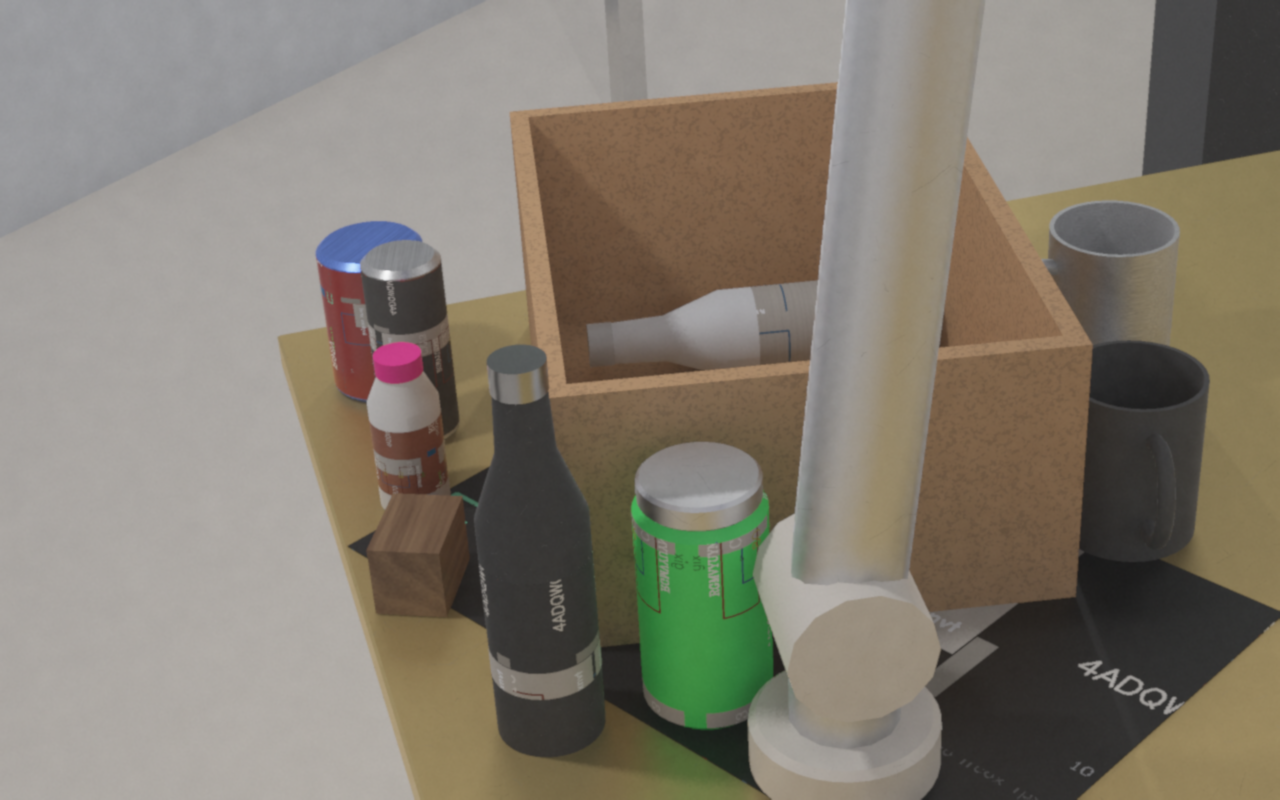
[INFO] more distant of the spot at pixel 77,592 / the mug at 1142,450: The spot at pixel 77,592
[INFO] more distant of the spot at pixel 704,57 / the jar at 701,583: The spot at pixel 704,57
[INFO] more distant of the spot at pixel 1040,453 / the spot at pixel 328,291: The spot at pixel 328,291
